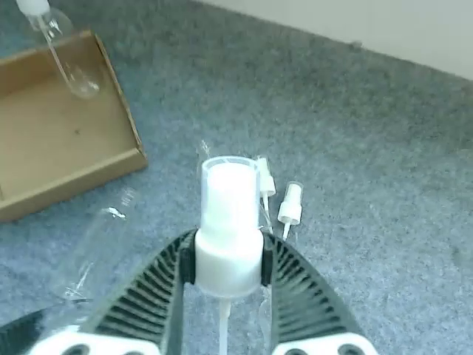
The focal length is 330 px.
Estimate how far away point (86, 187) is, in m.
0.335
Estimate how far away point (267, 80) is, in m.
0.388
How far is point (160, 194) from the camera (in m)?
0.347
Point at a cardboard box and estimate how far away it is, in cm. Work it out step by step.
Position in the image: (111, 166)
Edge pixels: (25, 51), (75, 194)
Span in the image = sqrt((75 - 25)**2 + (194 - 51)**2) = 151 px
True span ~ 15.5 cm
Distance from the camera = focal length * true span / span in the image = 330 * 15.5 / 151 = 33.9 cm
